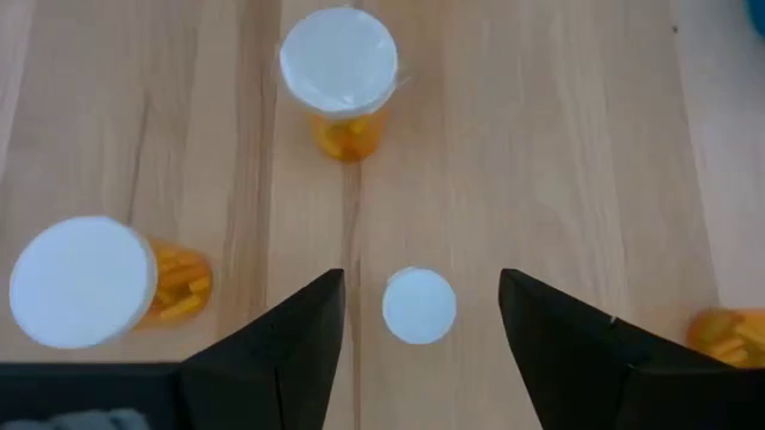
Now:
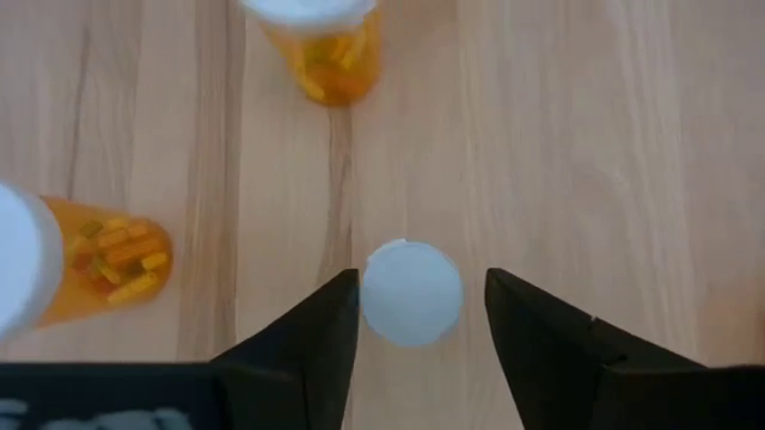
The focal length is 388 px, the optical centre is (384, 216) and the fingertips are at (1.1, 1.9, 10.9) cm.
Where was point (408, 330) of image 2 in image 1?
[416, 330]
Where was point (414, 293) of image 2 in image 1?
[419, 303]
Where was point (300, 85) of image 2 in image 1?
[321, 145]
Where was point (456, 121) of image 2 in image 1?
[443, 174]
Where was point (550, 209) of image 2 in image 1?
[517, 243]
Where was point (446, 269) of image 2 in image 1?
[444, 287]
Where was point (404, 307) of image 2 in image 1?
[413, 314]
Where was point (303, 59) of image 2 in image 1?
[324, 125]
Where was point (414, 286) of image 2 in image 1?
[419, 298]
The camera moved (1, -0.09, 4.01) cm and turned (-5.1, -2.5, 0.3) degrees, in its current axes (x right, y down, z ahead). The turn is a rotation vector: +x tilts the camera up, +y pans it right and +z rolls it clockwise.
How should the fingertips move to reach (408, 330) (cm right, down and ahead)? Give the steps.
Same point in image 1: (416, 330)
Lens distortion: small
With the camera's turn undone = (416, 330) rotated by (5.1, 2.5, -0.3) degrees = (433, 294)
Disparity in y = 294 - 330 = -36 px
Pixels from centre = 294 - 216 = 78 px
Depth = (focal length * move down - pixels from centre * move ahead) / disparity = (388 * (-0.09) - 78 * 4.01) / (-36) = (-34.92 - 312.78) / (-36) = -347.7 / (-36) = 9.7 cm
Right of the camera = (x - centre x) * depth / focal length = (408 - 384) * 9.7 / 388 = 0.6 cm
Down from the camera = (y - centre y) * depth / focal length = (330 - 216) * 9.7 / 388 = 2.9 cm
Offset = (right, down, depth) - fingertips = (0.6, 2.9, 9.7) - (1.1, 1.9, 10.9) = (-0.5, 1.0, -1.2) cm
Would the fingertips close on that exact spot? yes
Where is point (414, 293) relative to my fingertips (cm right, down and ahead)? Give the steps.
Same point in image 1: (419, 303)
Lens distortion: small
With the camera's turn undone = (419, 303) rotated by (5.1, 2.5, -0.3) degrees = (436, 267)
Disparity in y = 267 - 293 = -26 px
Pixels from centre = 267 - 216 = 51 px
Depth = (focal length * move down - pixels from centre * move ahead) / disparity = (388 * (-0.09) - 51 * 4.01) / (-26) = (-34.92 - 204.51) / (-26) = -239.43 / (-26) = 9.2 cm
Right of the camera = (x - centre x) * depth / focal length = (414 - 384) * 9.2 / 388 = 0.7 cm
Down from the camera = (y - centre y) * depth / focal length = (293 - 216) * 9.2 / 388 = 1.8 cm
Offset = (right, down, depth) - fingertips = (0.7, 1.8, 9.2) - (1.1, 1.9, 10.9) = (-0.4, -0.1, -1.7) cm
Would the fingertips close on that exact spot? yes
